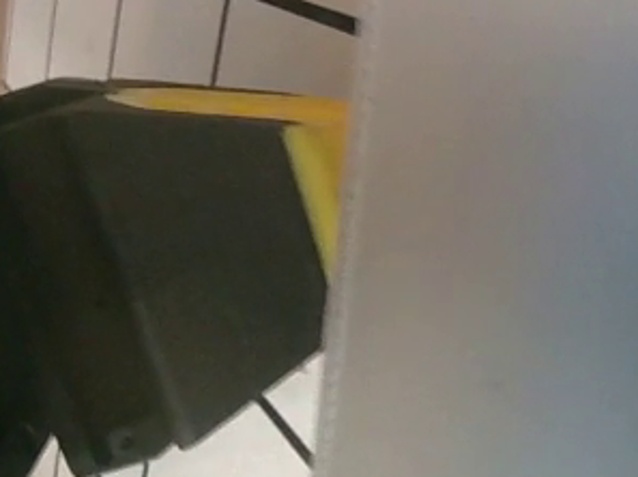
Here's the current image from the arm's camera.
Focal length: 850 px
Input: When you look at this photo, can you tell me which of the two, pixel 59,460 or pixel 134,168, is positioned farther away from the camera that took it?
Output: pixel 59,460
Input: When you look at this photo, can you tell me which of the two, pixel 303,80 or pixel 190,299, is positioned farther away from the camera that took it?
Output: pixel 303,80
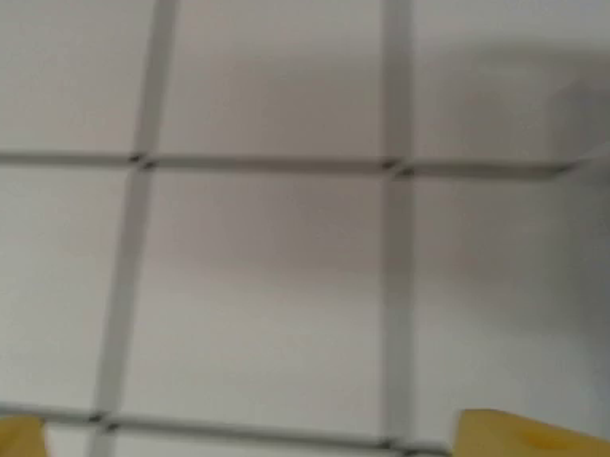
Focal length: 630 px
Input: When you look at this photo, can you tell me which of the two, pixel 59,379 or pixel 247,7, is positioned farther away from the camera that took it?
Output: pixel 247,7
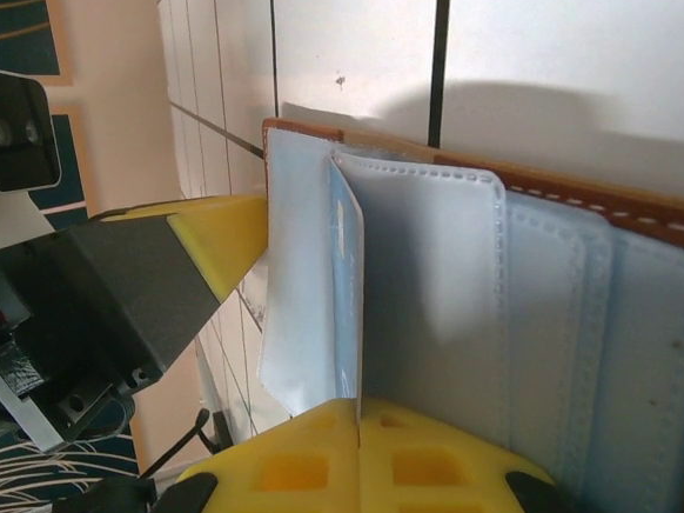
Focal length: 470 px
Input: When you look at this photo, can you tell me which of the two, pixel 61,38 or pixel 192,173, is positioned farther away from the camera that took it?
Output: pixel 61,38
